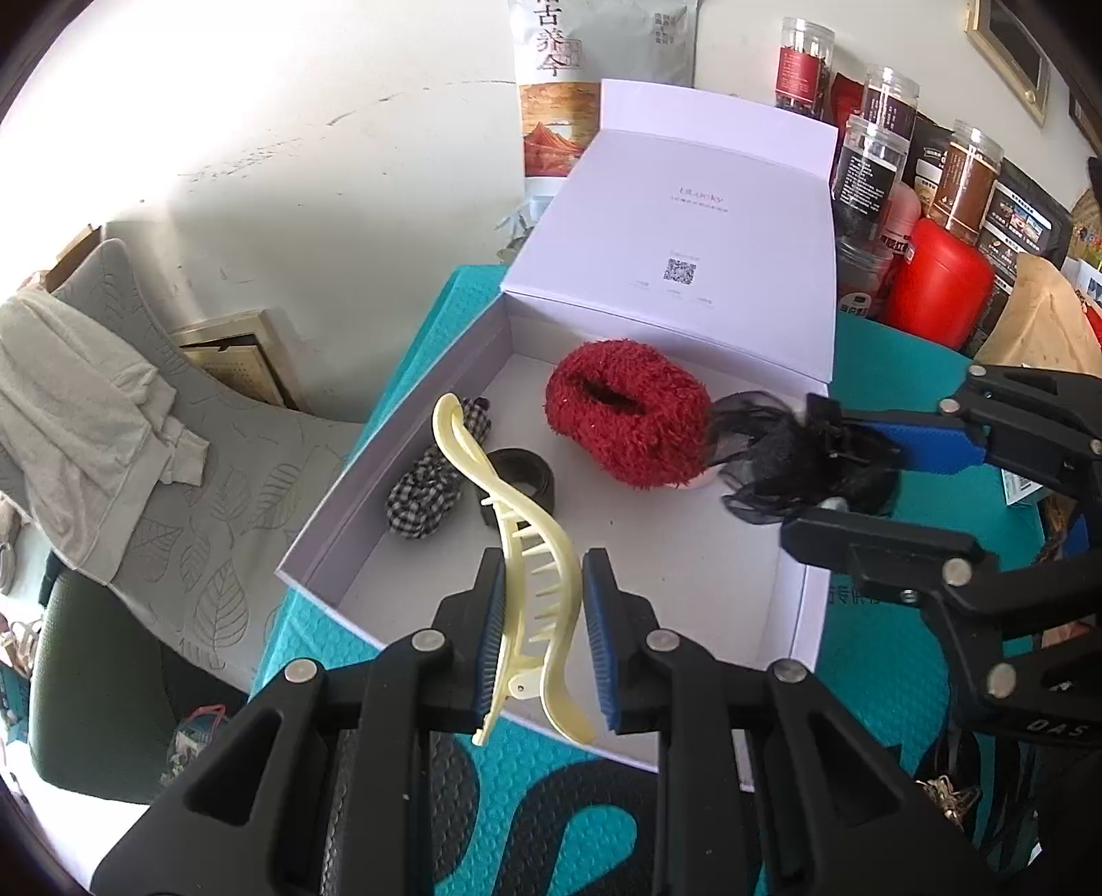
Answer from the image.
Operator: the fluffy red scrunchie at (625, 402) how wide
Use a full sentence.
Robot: The true width of the fluffy red scrunchie at (625, 402) is 6.4 cm.
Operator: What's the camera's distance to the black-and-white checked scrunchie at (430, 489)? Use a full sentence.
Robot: From the viewpoint of this photo, the black-and-white checked scrunchie at (430, 489) is 22.3 cm away.
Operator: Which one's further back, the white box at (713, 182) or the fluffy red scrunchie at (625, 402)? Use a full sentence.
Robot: Of the white box at (713, 182) and the fluffy red scrunchie at (625, 402), the one farther from the camera is the white box.
